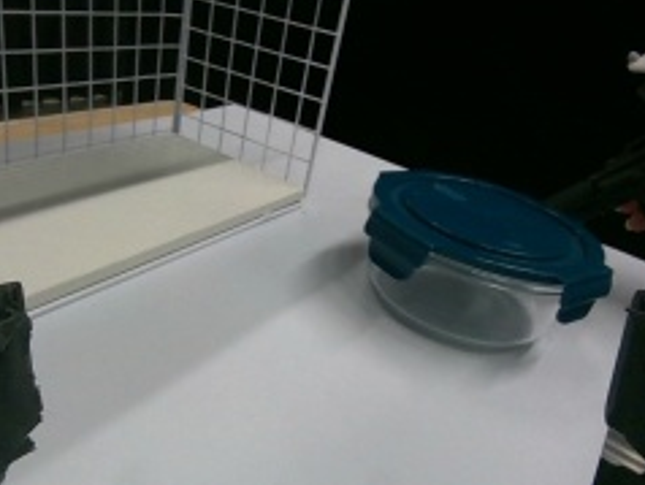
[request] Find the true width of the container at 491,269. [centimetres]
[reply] 14.1
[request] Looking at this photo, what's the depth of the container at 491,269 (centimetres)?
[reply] 32.0
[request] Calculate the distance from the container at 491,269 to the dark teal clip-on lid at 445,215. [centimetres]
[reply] 5.3
